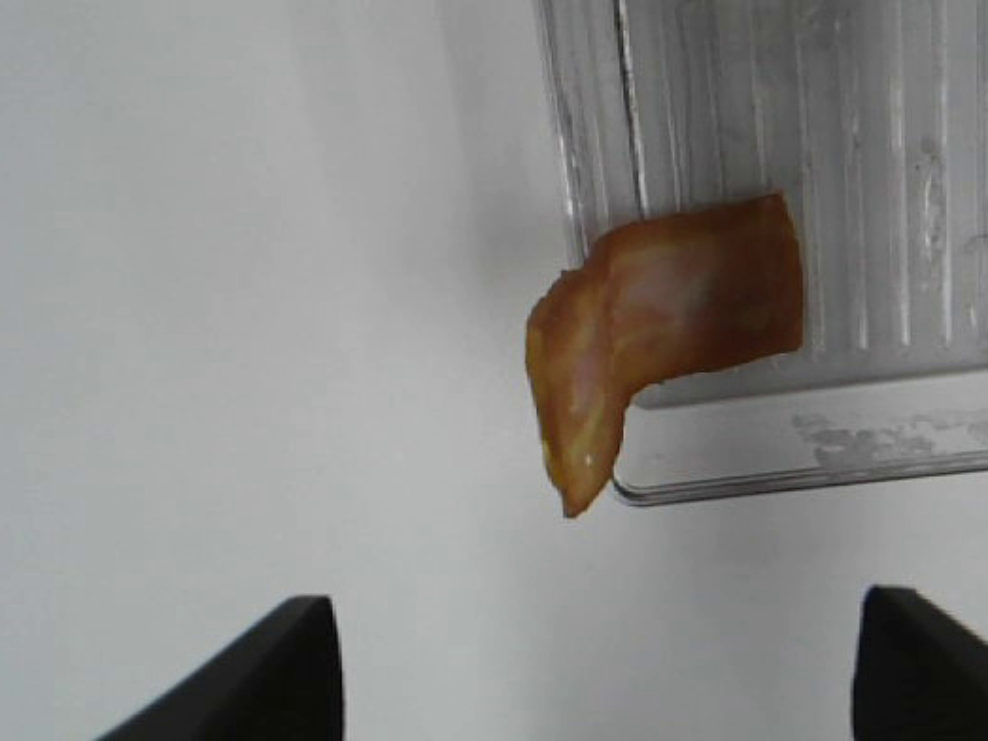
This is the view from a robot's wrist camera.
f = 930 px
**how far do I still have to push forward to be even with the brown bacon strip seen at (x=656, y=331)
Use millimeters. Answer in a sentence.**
To be level with the brown bacon strip seen at (x=656, y=331), the gripper must still advance 135 mm.

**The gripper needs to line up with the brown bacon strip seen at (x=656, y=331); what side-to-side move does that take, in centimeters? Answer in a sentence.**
Laterally, the brown bacon strip seen at (x=656, y=331) lies away from the gripper tips by 1.8 cm right.

